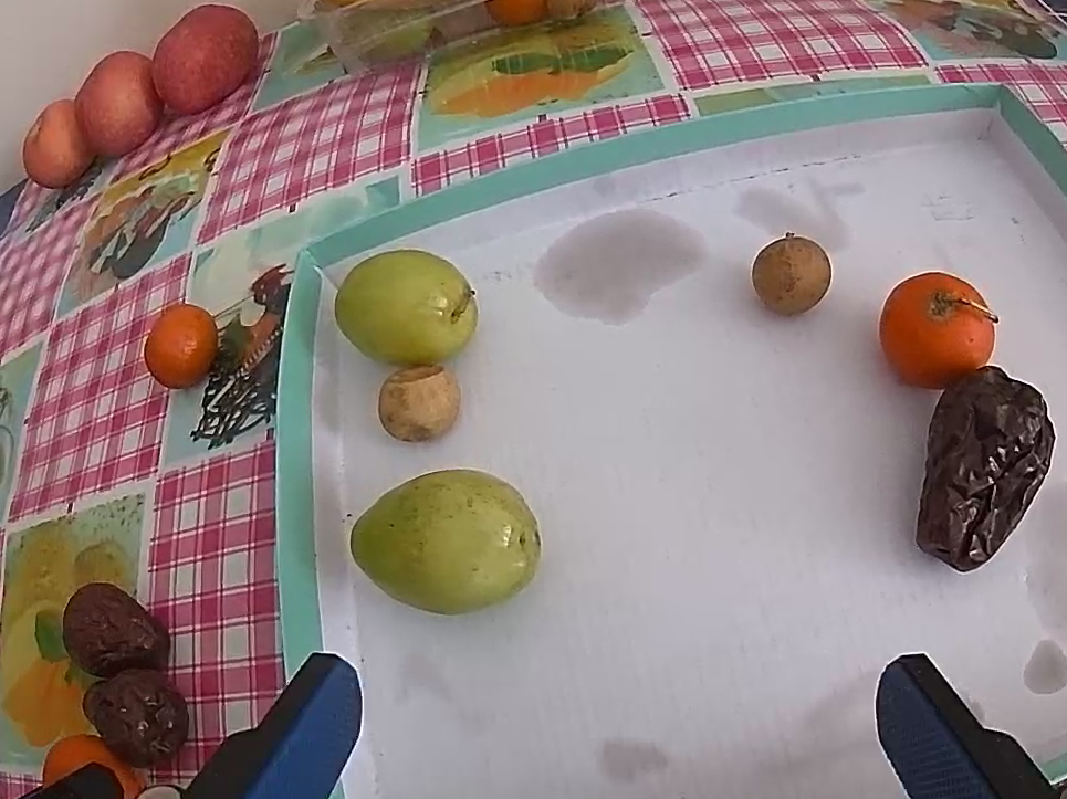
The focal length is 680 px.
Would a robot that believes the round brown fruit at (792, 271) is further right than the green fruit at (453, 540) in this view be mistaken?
No
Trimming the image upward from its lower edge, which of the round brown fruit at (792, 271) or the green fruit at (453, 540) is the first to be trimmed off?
The green fruit
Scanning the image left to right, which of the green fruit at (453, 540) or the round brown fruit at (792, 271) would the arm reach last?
The round brown fruit
